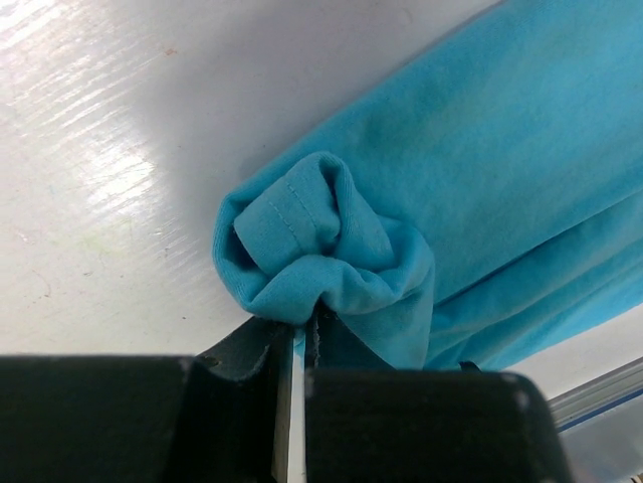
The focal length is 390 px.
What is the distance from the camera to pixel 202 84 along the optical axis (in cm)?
10.0

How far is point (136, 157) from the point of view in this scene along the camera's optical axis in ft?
0.352

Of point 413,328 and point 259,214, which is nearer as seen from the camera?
point 259,214

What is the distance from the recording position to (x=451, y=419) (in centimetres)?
3.1

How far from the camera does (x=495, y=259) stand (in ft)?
0.562

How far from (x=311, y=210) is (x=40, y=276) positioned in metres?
0.090

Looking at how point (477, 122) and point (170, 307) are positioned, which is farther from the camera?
point (170, 307)

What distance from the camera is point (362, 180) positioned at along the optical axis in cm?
12.8

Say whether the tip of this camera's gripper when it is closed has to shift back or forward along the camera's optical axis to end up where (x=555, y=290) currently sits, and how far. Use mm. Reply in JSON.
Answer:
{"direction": "forward", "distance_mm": 38}

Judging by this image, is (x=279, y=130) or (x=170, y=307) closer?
(x=279, y=130)

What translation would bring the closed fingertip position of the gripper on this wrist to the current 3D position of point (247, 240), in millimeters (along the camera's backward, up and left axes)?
(33, 19, 15)

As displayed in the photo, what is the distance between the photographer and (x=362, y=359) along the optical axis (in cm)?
7.8

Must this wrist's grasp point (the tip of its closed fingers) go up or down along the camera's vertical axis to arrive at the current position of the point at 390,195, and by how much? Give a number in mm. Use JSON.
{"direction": "up", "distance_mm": 34}

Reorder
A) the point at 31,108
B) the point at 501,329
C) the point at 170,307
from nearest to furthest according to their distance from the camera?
the point at 31,108
the point at 170,307
the point at 501,329

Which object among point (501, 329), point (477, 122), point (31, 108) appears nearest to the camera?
point (31, 108)

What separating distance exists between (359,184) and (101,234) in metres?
0.082

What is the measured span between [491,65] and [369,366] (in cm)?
9.4

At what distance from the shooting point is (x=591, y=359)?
289 millimetres

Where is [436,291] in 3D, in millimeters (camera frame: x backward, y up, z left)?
(-175, -21, -52)

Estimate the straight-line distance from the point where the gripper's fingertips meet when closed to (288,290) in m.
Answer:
0.038

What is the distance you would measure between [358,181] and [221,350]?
0.232 feet

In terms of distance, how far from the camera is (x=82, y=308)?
137 millimetres

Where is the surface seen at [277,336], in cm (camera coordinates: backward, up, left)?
(-9.2, -2.2, 1.0)

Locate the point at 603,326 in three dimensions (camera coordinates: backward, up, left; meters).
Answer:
(-0.256, -0.054, -0.187)

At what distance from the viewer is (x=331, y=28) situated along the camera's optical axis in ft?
0.324

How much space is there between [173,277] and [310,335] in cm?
6.5

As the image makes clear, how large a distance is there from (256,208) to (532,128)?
98 millimetres
